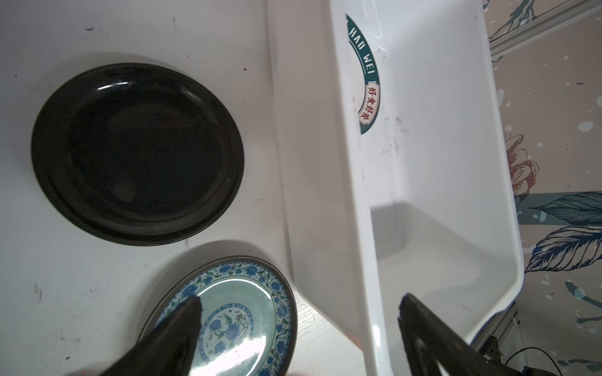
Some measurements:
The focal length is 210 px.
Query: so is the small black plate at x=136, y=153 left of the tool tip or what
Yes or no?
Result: yes
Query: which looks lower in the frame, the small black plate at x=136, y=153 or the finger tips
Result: In the frame, the finger tips appear lower than the small black plate at x=136, y=153.
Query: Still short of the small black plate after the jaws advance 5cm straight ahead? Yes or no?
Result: yes
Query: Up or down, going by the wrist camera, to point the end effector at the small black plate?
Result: Up, in its own frame.
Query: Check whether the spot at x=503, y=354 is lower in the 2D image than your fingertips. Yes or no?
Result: Yes.
